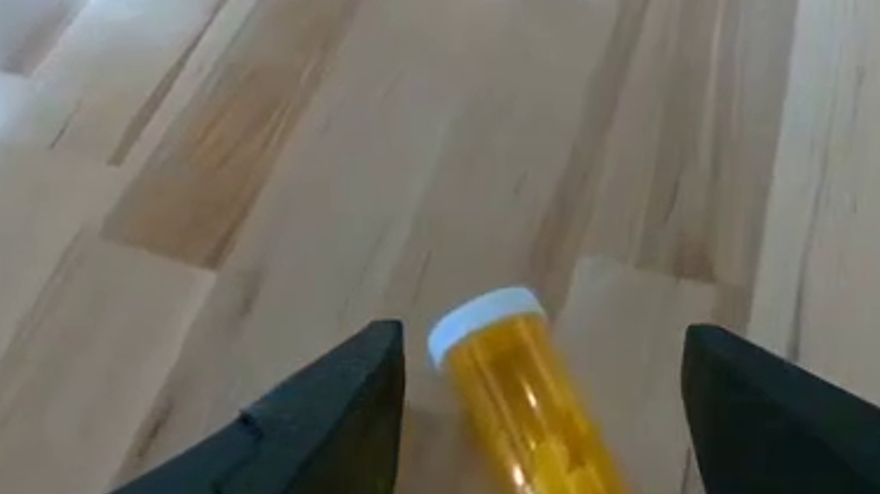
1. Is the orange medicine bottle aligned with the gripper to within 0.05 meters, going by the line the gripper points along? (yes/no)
Yes
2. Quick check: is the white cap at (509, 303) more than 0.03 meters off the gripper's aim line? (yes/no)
No
